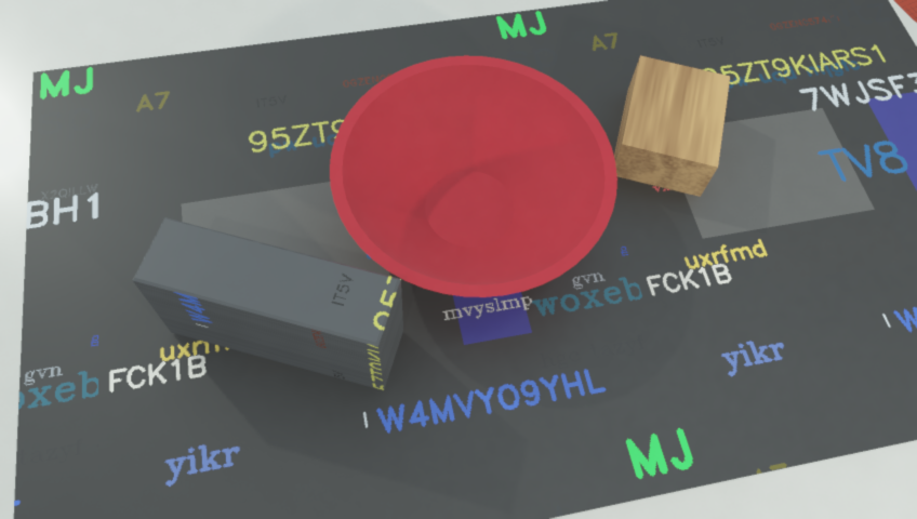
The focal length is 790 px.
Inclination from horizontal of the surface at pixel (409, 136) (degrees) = 43
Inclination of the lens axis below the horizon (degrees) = 63
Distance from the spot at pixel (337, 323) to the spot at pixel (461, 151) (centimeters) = 10
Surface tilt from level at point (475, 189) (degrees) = 0
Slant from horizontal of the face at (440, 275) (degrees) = 49
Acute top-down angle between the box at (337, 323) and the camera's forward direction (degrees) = 80
